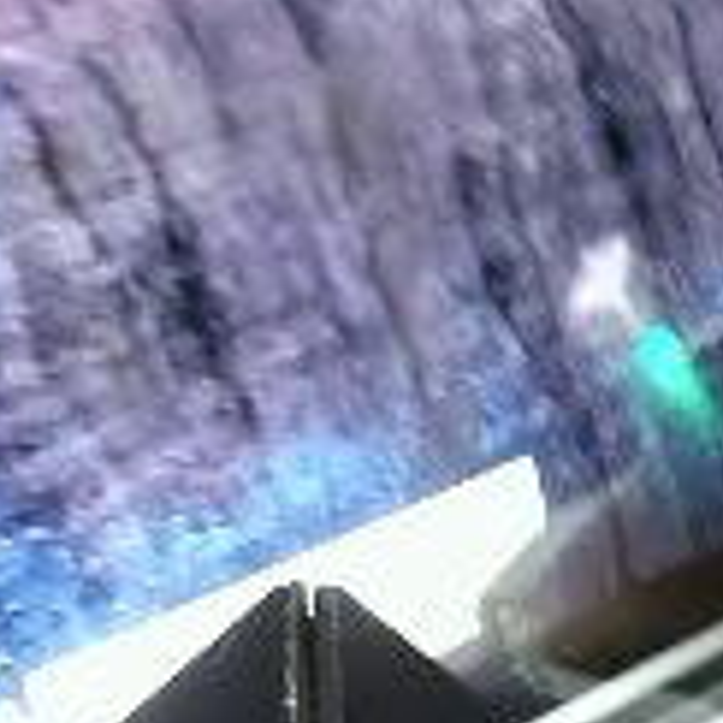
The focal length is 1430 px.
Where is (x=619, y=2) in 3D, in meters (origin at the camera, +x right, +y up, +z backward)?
(0.113, 0.158, -0.639)

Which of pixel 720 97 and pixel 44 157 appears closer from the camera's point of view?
pixel 44 157

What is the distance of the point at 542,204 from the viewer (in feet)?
2.012

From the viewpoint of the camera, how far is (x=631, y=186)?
0.643m

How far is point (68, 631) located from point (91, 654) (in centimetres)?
1.2

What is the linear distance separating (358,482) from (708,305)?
210mm

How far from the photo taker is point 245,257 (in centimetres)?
53.0

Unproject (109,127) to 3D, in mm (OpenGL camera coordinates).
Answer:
(-89, 83, -501)

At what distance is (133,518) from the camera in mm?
497

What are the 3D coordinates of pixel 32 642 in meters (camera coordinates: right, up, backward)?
(-0.111, -0.095, -0.473)

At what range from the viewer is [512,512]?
1.953 ft

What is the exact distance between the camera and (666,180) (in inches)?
25.81

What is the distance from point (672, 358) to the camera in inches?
25.72

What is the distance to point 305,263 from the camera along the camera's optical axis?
544mm

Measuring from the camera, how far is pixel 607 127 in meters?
0.637

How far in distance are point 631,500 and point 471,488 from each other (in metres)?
0.089

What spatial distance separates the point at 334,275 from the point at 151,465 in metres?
0.107

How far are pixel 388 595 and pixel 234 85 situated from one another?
0.205 metres

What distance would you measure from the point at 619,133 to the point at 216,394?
9.22 inches
